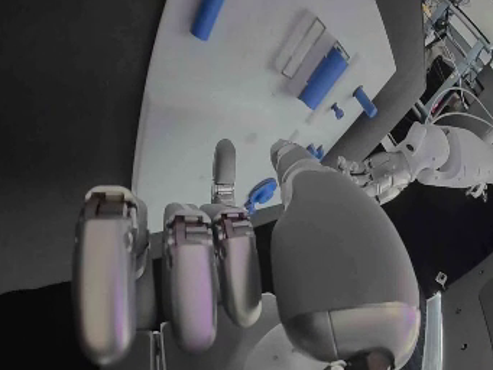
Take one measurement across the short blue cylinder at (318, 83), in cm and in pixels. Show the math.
Real size ≈ 5.9 cm
Edges: (304, 103), (341, 54)
Size in pixels = √((341 − 304)² + (103 − 54)²) = 61 px
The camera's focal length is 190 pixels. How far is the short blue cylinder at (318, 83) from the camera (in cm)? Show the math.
Depth = focal length × real size / size in pixels = 190 × 5.9 / 61 = 18.4 cm
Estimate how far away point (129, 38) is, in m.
0.099
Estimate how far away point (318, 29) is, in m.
0.155
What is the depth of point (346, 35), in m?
0.189
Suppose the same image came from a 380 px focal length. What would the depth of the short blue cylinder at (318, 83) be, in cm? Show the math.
Depth = focal length × real size / size in pixels = 380 × 5.9 / 61 = 36.8 cm
